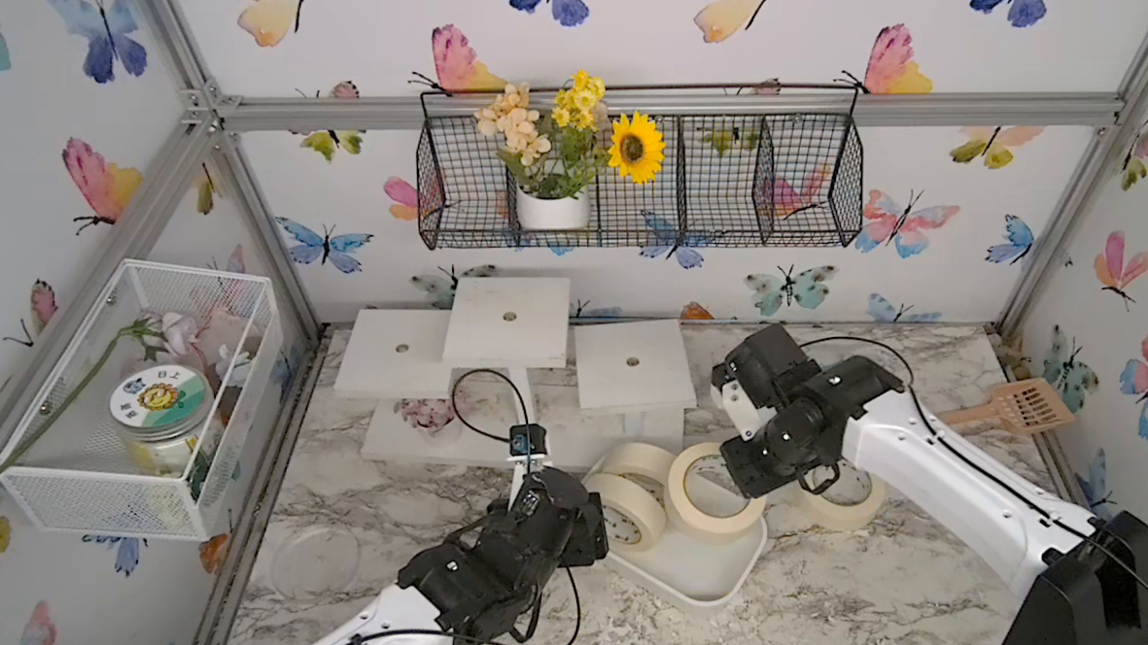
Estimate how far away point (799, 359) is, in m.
0.68
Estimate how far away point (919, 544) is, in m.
0.98
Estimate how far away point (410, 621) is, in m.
0.53
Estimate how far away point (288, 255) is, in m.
1.14
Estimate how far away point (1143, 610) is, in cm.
48.7
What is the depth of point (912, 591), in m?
0.94
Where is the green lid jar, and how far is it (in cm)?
(158, 411), 65.6 cm
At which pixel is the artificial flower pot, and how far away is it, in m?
(553, 174), 0.944 m
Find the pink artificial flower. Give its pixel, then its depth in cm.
(429, 413), 98.8 cm
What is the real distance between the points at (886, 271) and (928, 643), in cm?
57.6
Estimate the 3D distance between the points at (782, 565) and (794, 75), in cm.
64.2
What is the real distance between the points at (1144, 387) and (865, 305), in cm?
42.1
